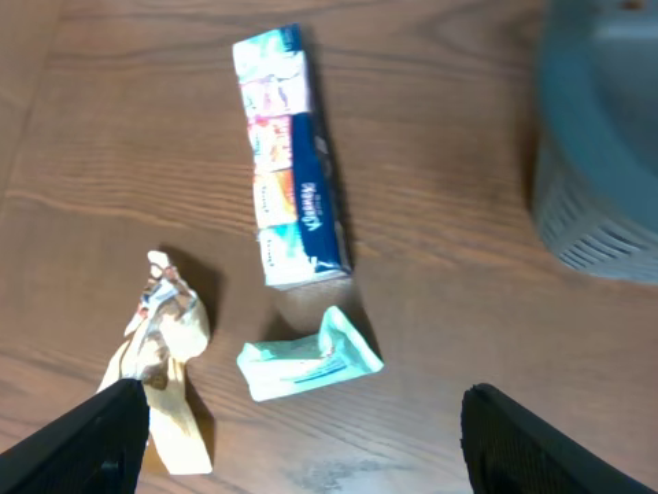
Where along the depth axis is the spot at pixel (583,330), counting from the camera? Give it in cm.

39.1 centimetres

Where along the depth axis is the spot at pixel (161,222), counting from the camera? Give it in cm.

50.9 centimetres

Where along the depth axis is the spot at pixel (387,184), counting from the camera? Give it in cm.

45.7 centimetres

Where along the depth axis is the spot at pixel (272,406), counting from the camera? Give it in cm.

43.5 centimetres

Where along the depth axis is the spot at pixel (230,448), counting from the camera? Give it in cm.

43.6 centimetres

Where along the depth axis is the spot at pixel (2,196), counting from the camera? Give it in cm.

57.2 centimetres

